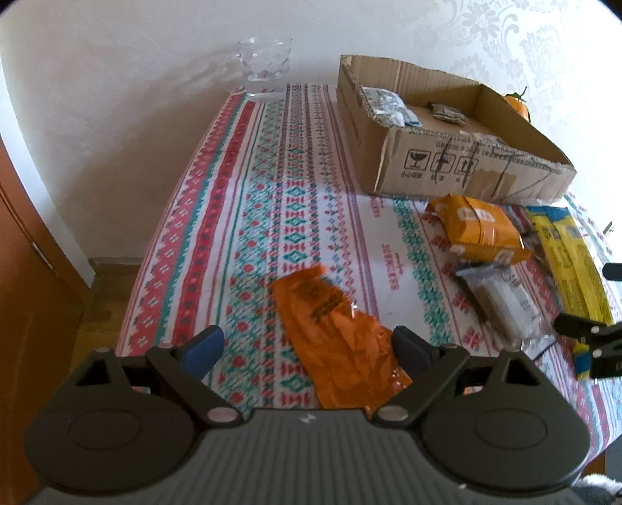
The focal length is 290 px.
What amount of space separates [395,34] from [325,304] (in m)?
0.456

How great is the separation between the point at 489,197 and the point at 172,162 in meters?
0.557

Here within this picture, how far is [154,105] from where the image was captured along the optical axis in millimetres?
425

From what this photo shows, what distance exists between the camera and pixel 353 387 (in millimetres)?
127

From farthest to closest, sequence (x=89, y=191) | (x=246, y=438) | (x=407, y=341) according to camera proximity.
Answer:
(x=89, y=191) > (x=407, y=341) > (x=246, y=438)

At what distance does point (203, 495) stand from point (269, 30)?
511mm

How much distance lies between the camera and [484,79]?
391mm

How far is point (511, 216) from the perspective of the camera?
24.9cm

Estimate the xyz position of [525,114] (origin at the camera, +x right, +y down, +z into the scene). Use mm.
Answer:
(380, -255, 350)

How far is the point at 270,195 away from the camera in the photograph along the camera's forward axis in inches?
9.54

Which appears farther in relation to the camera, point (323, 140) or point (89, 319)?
point (89, 319)

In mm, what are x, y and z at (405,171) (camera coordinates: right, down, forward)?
(80, -73, 219)

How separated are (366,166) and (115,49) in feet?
1.625

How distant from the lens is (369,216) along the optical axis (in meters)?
0.233

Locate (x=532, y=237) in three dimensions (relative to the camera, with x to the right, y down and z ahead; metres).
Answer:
(0.230, -0.024, 0.230)

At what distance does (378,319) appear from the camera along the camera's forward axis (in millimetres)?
174

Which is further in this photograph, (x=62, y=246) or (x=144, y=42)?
(x=62, y=246)

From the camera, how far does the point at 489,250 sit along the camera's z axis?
175mm

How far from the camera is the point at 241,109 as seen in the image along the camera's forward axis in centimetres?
35.9

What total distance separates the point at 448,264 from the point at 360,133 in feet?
0.442

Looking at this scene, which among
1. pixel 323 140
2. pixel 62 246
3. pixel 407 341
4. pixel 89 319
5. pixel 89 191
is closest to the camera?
pixel 407 341

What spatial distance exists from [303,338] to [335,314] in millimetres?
22
